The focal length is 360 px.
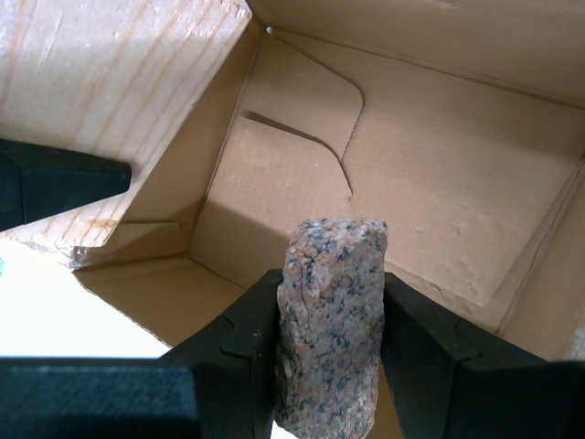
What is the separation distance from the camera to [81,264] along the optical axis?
209 mm

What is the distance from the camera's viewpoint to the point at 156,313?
0.205 metres

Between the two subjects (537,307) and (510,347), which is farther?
(537,307)

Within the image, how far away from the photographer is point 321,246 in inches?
2.94

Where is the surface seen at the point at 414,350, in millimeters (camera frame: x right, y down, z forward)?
(23, 27, 73)

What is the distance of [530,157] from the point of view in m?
0.204

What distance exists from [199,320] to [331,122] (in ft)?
0.514

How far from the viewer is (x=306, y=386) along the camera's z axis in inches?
3.00

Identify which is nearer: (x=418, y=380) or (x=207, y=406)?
(x=207, y=406)

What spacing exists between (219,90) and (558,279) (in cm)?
23.1

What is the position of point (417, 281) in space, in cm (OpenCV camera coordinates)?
(7.5, 3.9, 23.1)

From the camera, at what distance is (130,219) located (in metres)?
0.229

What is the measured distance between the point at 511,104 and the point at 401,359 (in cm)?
19.0

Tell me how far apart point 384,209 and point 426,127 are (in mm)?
58

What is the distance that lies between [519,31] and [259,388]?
174 millimetres

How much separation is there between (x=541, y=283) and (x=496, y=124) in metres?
0.094

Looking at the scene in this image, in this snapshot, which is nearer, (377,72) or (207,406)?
(207,406)

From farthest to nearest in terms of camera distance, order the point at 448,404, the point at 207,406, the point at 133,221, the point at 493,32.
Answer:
the point at 133,221 > the point at 493,32 > the point at 448,404 > the point at 207,406

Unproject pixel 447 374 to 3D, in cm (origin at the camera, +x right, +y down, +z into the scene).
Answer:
(2.5, 2.6, 6.1)

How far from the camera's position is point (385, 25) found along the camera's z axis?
0.645ft

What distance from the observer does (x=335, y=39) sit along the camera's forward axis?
9.60 inches

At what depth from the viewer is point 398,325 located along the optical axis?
82 millimetres

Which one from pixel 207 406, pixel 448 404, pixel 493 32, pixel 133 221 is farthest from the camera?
pixel 133 221
